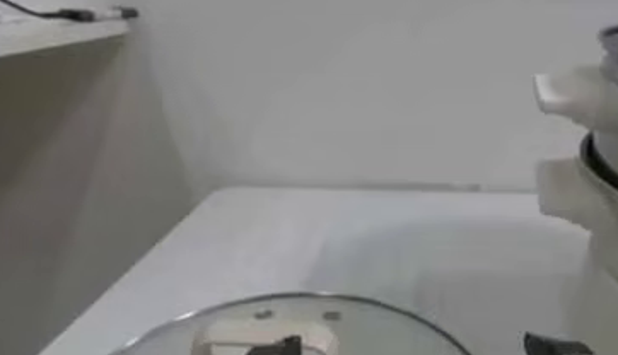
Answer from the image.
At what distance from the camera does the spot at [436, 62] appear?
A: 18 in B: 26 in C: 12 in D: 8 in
B
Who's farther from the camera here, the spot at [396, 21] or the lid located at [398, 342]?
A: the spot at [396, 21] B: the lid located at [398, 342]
A
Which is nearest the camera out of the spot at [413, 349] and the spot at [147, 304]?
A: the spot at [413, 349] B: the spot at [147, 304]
A
